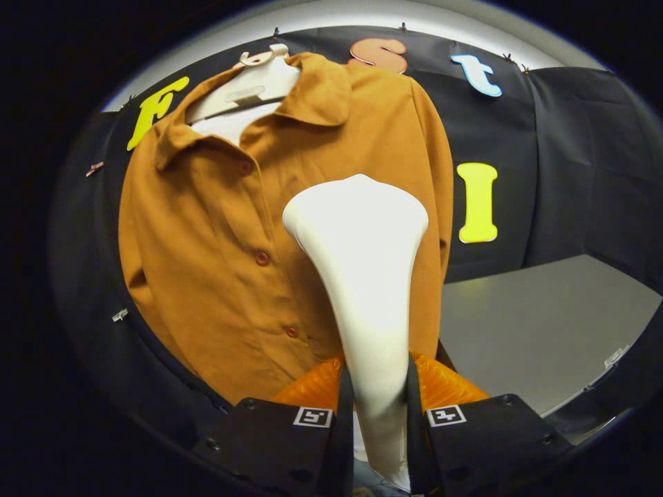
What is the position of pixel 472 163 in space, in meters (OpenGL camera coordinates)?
(0.449, 0.336, -0.596)

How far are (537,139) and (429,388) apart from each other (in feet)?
3.603

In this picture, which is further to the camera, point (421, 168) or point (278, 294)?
point (278, 294)

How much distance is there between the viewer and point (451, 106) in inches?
20.53

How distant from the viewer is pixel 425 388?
0.260 feet

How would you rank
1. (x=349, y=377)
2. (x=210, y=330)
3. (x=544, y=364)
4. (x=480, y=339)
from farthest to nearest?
(x=210, y=330) → (x=480, y=339) → (x=544, y=364) → (x=349, y=377)

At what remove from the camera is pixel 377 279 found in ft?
0.373

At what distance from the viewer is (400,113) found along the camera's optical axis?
184 millimetres

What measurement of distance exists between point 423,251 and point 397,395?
151 mm

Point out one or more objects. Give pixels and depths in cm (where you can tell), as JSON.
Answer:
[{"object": "pale hanger", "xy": [248, 86]}, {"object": "grey tabletop", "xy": [555, 324], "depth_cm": 17.9}, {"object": "shirt", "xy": [210, 262], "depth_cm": 21.9}, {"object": "garment steamer", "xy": [362, 276], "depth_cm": 11.4}]

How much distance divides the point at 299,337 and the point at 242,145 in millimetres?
235

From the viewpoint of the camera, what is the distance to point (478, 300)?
29.4cm

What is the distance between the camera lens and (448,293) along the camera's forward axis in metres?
0.335

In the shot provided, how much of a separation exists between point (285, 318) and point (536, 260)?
3.470ft

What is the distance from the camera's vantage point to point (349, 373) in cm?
10.5

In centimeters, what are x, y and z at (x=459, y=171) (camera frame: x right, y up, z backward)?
(39.8, 29.7, -60.8)

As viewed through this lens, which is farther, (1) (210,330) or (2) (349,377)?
(1) (210,330)

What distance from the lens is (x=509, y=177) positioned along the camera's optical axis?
607mm
